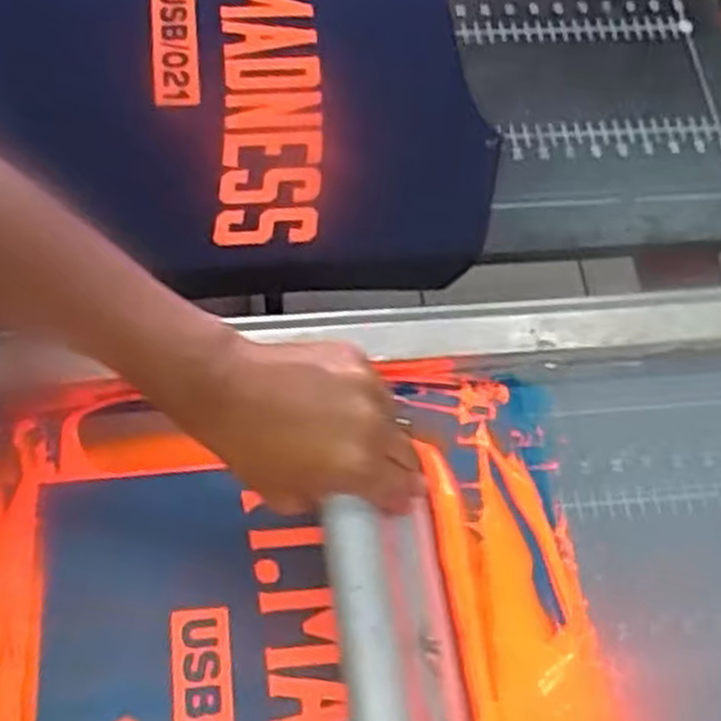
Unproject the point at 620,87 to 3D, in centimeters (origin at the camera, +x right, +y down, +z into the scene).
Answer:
(19.8, -20.8, 67.6)

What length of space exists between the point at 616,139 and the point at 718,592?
12.91 inches

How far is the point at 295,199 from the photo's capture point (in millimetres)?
605

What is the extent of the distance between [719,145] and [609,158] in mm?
86

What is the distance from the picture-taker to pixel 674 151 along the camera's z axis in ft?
2.186

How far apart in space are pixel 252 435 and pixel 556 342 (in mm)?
233

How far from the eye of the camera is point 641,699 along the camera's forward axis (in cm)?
50.9

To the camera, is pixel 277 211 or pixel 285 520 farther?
pixel 277 211

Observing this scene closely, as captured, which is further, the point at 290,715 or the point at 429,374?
the point at 429,374

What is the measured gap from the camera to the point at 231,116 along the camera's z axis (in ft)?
2.051

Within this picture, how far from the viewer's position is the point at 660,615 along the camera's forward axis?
0.529 metres

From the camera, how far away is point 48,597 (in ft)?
1.608

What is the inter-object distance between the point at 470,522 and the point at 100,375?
245 mm

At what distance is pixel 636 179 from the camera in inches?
25.52

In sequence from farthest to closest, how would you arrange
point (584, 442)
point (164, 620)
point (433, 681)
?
point (584, 442) > point (164, 620) > point (433, 681)

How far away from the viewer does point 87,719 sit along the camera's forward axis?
472 mm

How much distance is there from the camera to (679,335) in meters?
0.574

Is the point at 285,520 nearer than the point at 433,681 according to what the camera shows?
No

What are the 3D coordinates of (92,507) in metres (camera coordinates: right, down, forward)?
(-0.161, 0.088, 0.512)

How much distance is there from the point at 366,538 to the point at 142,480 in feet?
0.554

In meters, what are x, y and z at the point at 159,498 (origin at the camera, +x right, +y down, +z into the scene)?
(-0.122, 0.083, 0.520)

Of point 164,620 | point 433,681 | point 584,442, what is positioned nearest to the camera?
point 433,681

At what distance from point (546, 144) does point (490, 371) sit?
190mm
